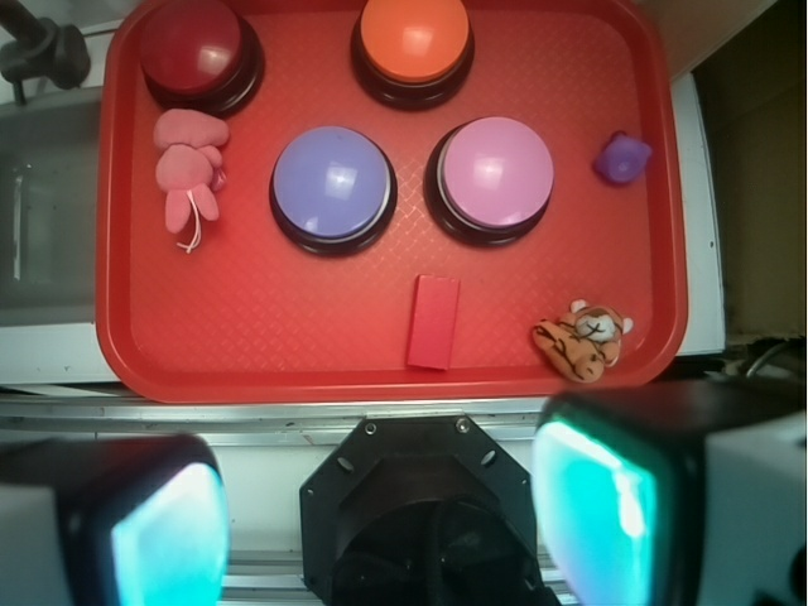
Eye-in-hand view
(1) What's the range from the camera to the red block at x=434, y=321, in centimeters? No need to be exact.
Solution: Maybe 28 cm.
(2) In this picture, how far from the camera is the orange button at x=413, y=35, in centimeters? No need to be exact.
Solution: Its depth is about 26 cm.
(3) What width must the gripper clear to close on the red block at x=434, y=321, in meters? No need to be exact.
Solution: roughly 0.03 m
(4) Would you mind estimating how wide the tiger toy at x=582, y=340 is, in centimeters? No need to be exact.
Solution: Around 5 cm, I'd say.
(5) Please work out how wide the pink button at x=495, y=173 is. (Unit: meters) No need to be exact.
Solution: I'd say 0.07 m.
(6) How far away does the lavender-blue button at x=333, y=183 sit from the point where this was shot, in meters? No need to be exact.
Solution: I'd say 0.26 m.
